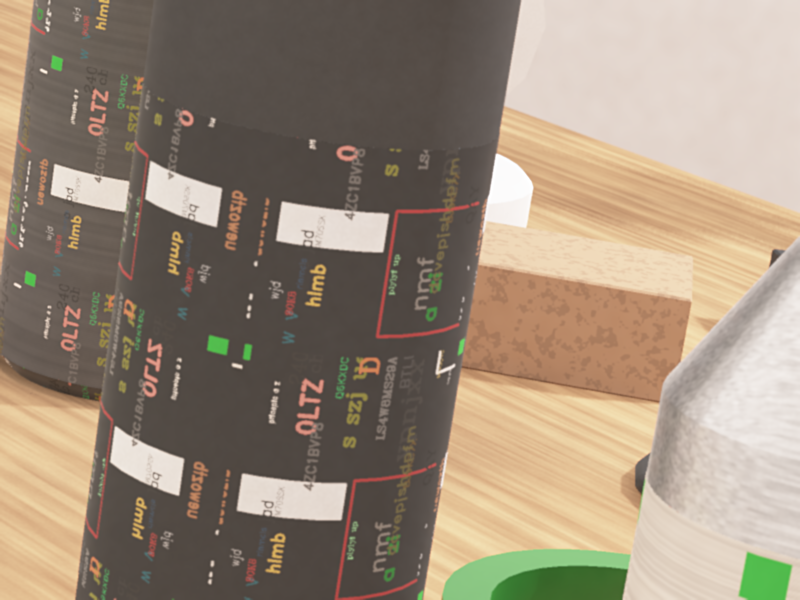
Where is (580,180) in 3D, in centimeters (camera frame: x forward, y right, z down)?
(130.6, 8.2, -5.5)

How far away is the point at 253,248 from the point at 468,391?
1.251 feet

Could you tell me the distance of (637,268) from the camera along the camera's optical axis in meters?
0.99

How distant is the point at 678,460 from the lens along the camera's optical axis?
52.0 centimetres

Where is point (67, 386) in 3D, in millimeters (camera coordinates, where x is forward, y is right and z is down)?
(875, -102, 26)

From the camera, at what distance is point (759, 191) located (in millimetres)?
3564

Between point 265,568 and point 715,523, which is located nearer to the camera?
point 715,523

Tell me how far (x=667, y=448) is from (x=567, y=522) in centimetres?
31.3

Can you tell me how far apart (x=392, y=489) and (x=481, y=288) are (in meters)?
0.37

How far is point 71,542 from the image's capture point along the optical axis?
757 mm

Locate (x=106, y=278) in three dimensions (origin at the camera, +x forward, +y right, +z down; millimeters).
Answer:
(862, -88, -6)

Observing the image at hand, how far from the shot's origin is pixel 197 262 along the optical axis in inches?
22.82

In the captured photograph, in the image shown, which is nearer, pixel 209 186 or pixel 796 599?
pixel 796 599

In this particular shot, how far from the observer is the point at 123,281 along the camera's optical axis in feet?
1.97

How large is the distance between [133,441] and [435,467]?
2.55 inches

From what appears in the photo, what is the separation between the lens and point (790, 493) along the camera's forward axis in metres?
0.50

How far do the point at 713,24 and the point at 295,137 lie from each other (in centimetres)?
302.3

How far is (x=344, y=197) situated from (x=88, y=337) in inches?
12.18

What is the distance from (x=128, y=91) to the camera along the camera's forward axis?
847mm

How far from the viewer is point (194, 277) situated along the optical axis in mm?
581

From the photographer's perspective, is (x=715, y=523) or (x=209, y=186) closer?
(x=715, y=523)
